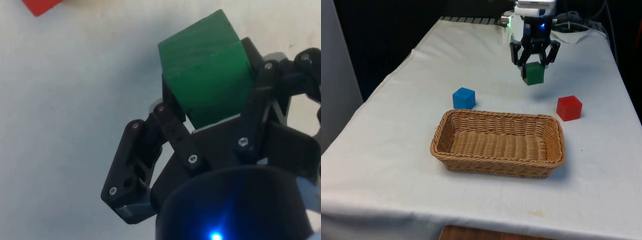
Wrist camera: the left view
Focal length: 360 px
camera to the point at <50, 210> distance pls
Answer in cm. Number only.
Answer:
44.7
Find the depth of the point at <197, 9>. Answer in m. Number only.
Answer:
0.313
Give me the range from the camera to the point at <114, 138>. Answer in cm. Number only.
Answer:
38.7
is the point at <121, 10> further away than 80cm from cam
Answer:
No.
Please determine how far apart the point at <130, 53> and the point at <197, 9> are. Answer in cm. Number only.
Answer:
7.1
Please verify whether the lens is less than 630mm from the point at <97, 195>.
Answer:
Yes.
